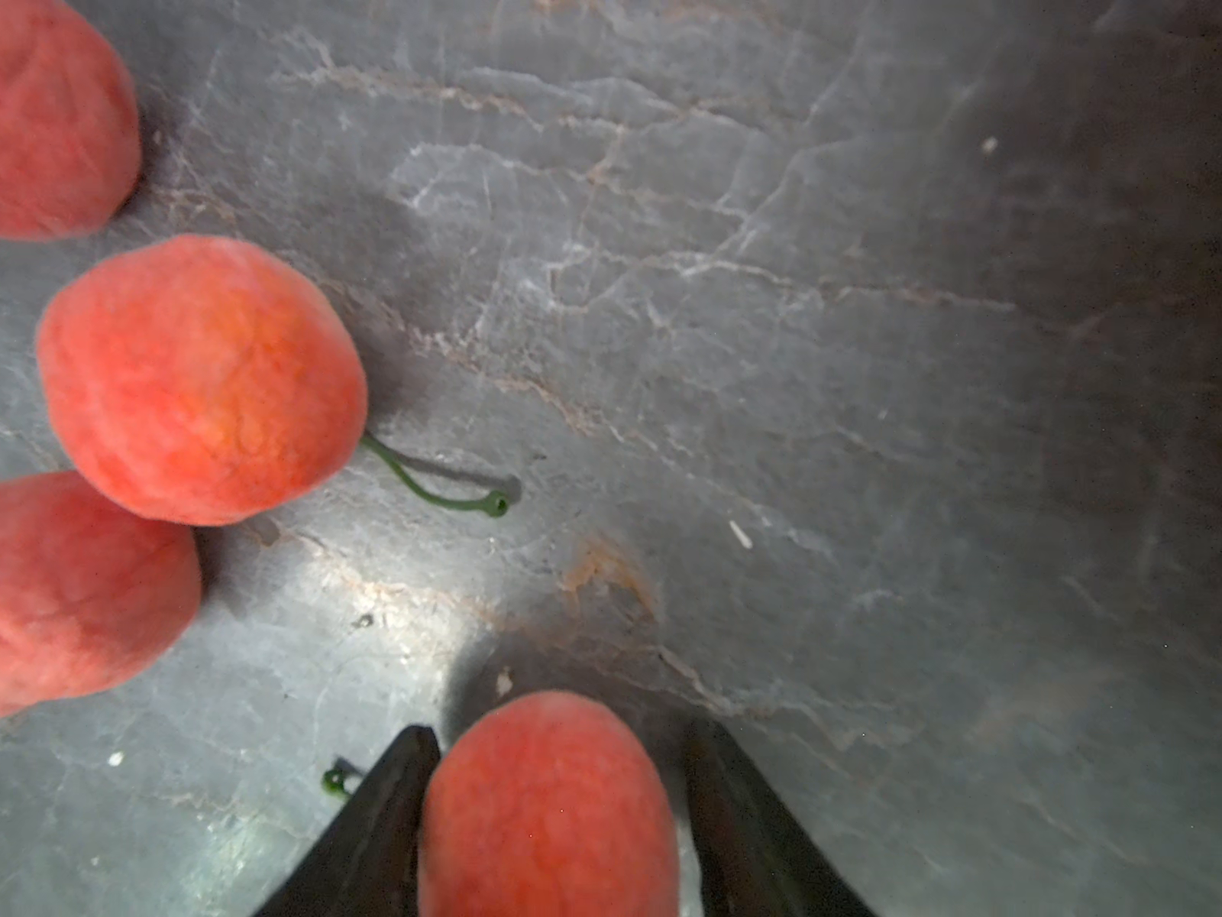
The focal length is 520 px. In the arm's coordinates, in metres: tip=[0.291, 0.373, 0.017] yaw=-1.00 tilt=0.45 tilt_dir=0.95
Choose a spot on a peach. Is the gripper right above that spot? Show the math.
Peach: at (549, 811)
Spot straight below the gripper: (552, 749)
Error right in the image ≈ 0.004 m
Error up in the image ≈ 0.006 m (as if seen from straight overhead; perspective puts the point's pixel below the landing spot)
Image right, in the arm's axes = (cos(yaw), sin(yaw)) = (cos(-1.00), sin(-1.00)) = (0.540, -0.841)
Image up, in the arm's axes = (-sin(yaw), cos(yaw)) = (0.841, 0.540)
Move = error right · image right + error up · image up = 0.004 · (0.540, -0.841) + 0.006 · (0.841, 0.540) = (0.007, 0.000) m
Goal = tip + move = (0.291, 0.373) + (0.007, 0.000) = (0.298, 0.373) m
Distance to move = √(0.007² + 0.000²) = 0.007 m
Lined up (within 0.02 m)? 0.007 < 0.02, so yes
